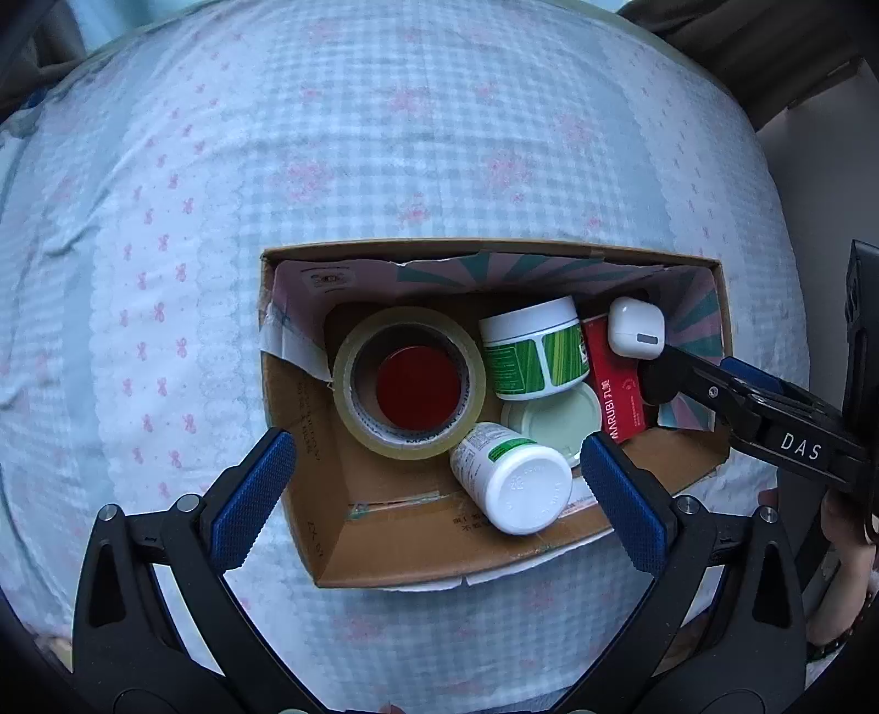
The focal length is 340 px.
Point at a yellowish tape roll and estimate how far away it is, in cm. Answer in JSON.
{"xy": [409, 324], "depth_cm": 21.0}
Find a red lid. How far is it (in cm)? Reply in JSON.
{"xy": [418, 393], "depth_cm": 20.4}
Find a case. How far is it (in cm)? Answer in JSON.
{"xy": [636, 327], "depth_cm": 21.3}
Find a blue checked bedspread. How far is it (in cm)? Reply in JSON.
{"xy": [384, 137], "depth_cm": 24.9}
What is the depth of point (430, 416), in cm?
20.5
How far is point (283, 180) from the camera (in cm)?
23.3
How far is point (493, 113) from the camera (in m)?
0.268
